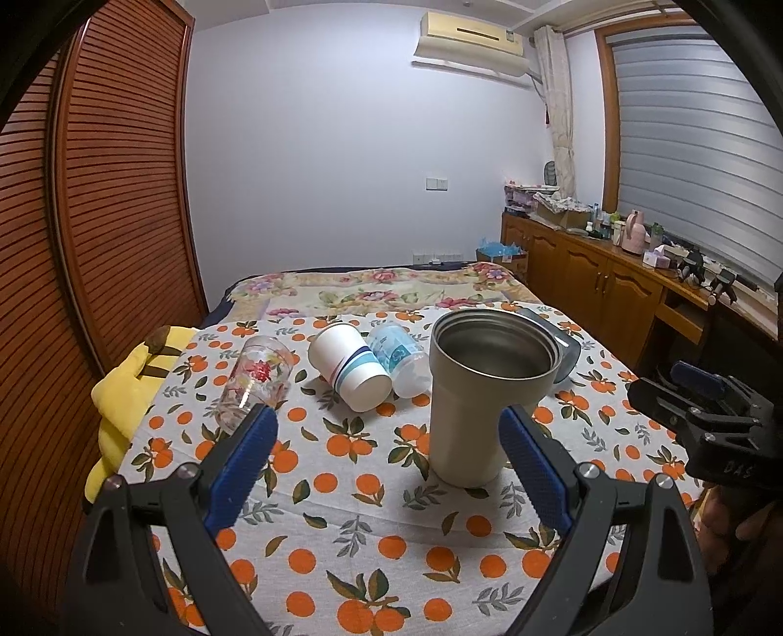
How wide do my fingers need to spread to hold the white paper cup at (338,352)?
Maybe 55 mm.
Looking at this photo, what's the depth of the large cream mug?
Maybe 228 mm.
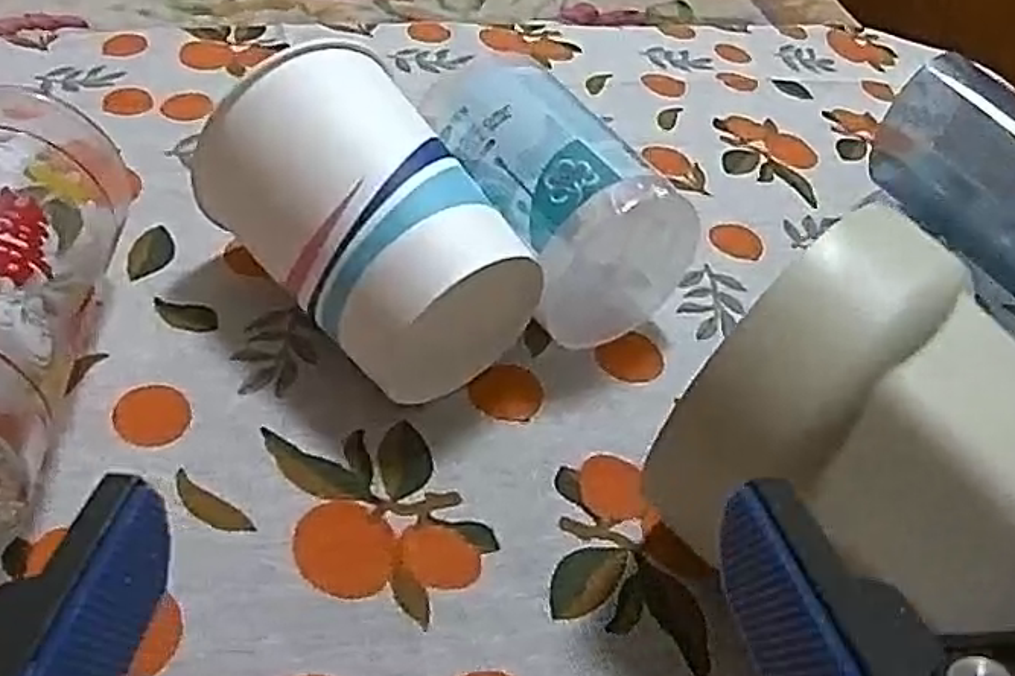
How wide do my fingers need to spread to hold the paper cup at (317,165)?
Maybe 54 mm.
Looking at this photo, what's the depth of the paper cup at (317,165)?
Maybe 234 mm.
